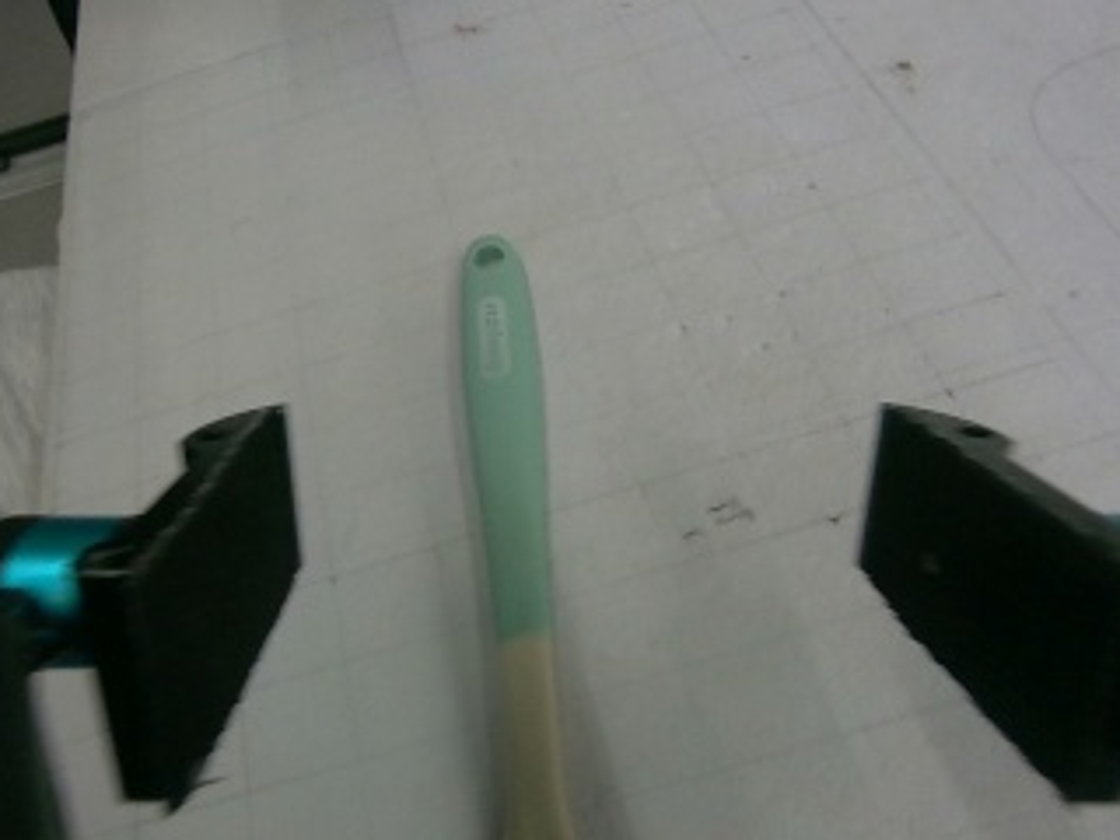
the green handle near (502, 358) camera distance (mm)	184
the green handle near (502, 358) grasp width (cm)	1.7
